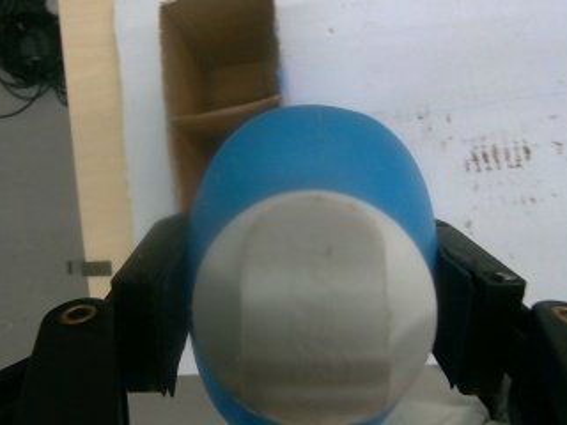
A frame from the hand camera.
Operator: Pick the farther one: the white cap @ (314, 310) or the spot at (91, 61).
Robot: spot at (91, 61)
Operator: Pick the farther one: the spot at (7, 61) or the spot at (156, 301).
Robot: spot at (7, 61)
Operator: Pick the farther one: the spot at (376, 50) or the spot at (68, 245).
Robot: spot at (68, 245)
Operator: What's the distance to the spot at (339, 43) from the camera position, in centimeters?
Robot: 46.5
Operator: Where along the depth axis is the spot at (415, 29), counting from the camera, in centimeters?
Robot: 45.8
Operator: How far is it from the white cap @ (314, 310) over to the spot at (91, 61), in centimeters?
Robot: 56.7
